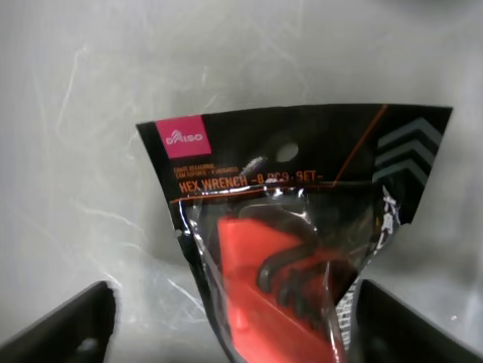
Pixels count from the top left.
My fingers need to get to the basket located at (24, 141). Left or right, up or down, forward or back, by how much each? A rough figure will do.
left by 7 cm, up by 3 cm, forward by 4 cm
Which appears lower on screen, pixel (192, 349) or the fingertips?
pixel (192, 349)
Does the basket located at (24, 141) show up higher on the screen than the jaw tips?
yes
